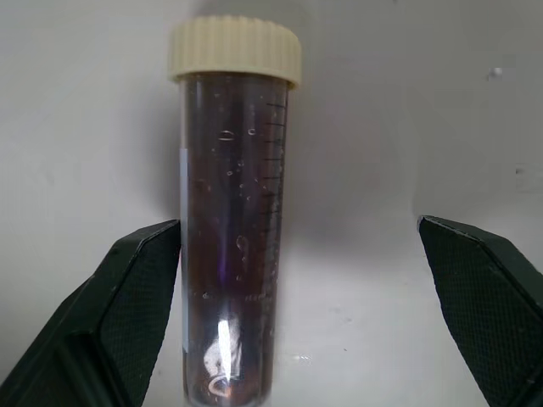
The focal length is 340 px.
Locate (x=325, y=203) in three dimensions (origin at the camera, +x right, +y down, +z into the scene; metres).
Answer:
(0.018, 0.000, 0.100)

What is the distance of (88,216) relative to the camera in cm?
10.6

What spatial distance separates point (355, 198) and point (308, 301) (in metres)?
0.037

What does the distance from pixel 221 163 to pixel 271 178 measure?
14 mm

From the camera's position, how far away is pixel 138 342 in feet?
0.234

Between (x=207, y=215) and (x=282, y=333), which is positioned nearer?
(x=207, y=215)

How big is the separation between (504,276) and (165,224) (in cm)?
7.9

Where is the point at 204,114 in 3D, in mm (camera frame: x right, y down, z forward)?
(-14, -20, 77)

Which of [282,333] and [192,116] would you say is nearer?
[192,116]

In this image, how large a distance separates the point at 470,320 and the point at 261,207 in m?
0.053

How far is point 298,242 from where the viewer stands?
0.344 ft

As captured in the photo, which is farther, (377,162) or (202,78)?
(377,162)

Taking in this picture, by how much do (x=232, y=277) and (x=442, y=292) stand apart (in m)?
0.054

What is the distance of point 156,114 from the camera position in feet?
0.322

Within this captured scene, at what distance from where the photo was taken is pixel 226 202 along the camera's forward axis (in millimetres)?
77

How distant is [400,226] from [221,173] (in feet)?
0.187

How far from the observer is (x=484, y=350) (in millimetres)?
70

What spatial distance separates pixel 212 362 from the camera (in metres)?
0.088

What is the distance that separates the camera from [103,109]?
0.324 feet

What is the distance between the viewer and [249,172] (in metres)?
0.079

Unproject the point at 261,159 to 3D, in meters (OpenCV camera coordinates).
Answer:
(-0.001, -0.011, 0.080)
